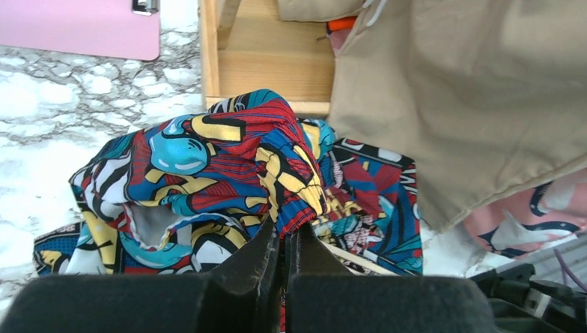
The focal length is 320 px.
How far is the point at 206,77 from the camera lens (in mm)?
377

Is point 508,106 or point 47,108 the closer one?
point 508,106

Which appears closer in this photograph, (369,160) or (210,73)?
(210,73)

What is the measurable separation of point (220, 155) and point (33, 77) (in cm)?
34.7

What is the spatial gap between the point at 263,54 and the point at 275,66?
2.3 cm

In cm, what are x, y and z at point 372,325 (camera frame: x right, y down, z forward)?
(0.7, 1.5, 3.0)

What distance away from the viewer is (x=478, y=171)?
0.402 metres

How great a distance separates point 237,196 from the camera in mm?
166

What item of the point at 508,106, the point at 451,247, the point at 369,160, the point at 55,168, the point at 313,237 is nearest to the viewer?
the point at 313,237

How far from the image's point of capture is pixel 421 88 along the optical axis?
417mm

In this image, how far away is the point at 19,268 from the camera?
13.36 inches

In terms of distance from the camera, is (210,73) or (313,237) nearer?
(313,237)

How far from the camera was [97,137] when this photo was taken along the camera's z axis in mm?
378

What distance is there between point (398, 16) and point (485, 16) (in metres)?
0.110

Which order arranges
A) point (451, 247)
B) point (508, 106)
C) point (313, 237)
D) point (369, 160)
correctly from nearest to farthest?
point (313, 237) < point (508, 106) < point (369, 160) < point (451, 247)

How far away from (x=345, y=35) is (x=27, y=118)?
0.409 metres

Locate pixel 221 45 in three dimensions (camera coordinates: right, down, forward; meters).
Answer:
(-0.092, -0.155, 0.422)

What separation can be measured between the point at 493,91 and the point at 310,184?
0.290 meters

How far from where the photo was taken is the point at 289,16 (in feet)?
1.507

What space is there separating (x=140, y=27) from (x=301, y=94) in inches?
8.60

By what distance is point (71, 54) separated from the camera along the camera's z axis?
0.380 meters

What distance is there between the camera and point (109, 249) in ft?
1.108

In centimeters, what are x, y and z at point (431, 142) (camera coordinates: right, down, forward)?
(19.7, -3.3, 45.4)
